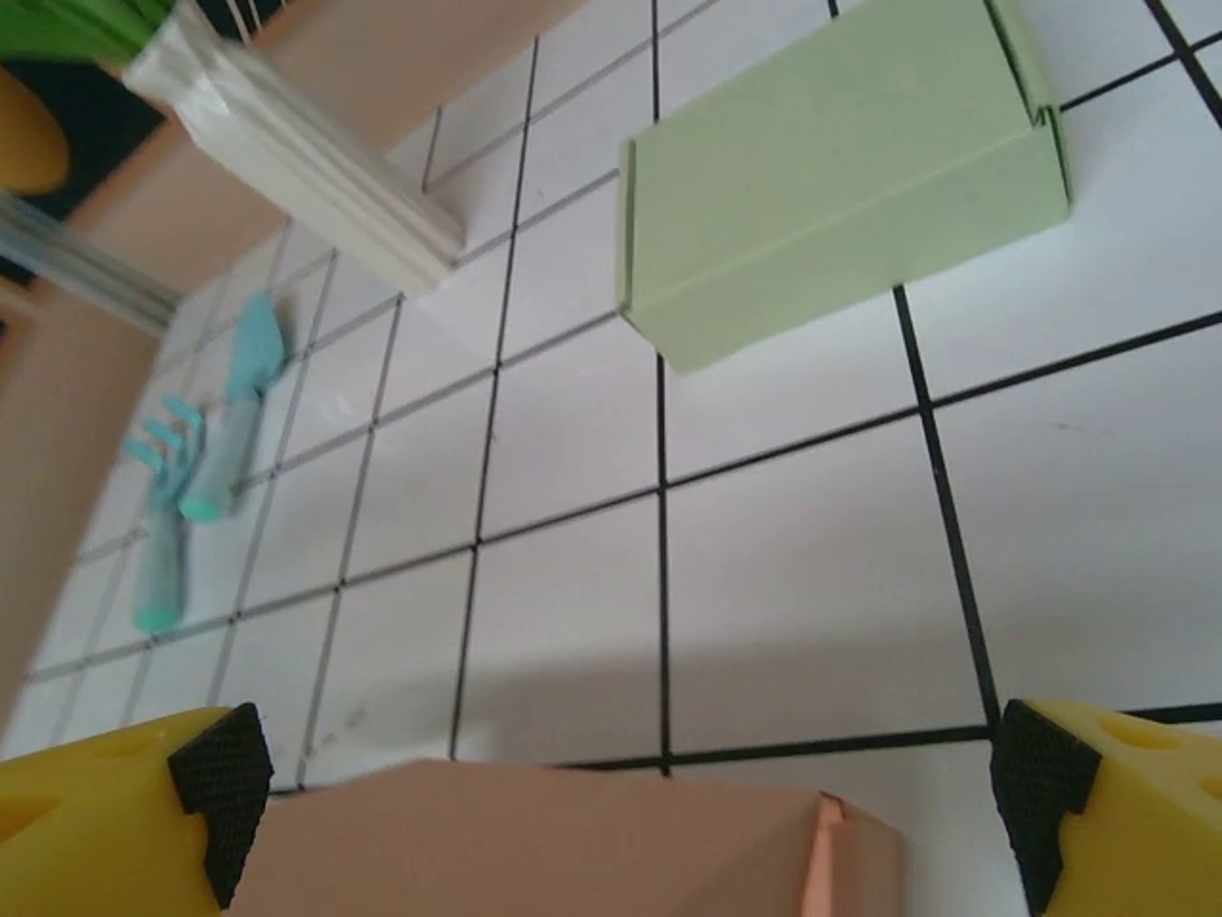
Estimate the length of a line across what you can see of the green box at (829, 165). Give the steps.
Real size ~ 15.2 cm
Edges: (619, 250), (1046, 78)
Size in the image = sqrt((1046 - 619)**2 + (250 - 78)**2) = 460 px
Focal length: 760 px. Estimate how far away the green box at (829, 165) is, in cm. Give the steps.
Depth = focal length * real size / size in the image = 760 * 15.2 / 460 = 25.1 cm
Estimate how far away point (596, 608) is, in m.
0.29
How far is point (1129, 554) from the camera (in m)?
0.19
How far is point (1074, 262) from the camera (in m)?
0.23
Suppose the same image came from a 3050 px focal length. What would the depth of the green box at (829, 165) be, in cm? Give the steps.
Depth = focal length * real size / size in the image = 3050 * 15.2 / 460 = 100.8 cm
